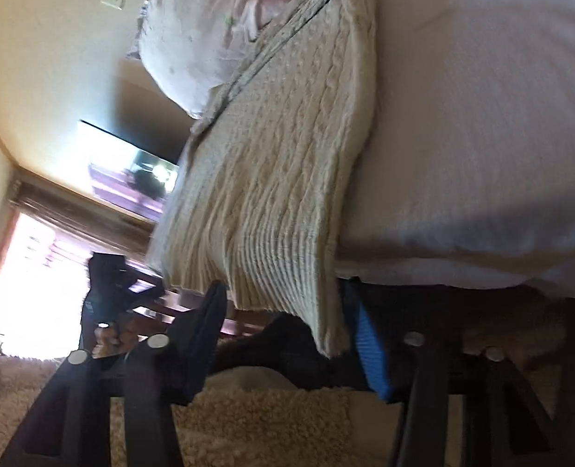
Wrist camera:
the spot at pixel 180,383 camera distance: 2.7in.
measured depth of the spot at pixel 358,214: 3.8in.
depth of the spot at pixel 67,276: 124.6in.
